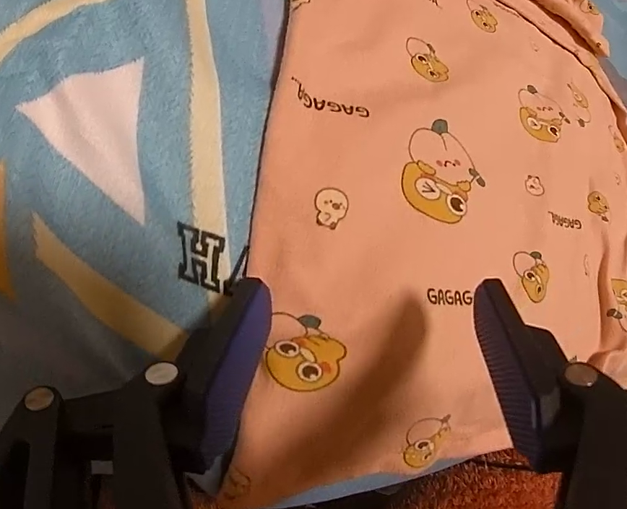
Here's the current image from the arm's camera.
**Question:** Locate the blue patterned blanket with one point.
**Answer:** (16, 64)

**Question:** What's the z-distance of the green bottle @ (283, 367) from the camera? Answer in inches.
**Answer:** Can't see any green bottle

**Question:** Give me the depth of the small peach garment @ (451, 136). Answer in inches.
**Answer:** ~7.0 inches

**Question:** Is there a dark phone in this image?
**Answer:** Nope

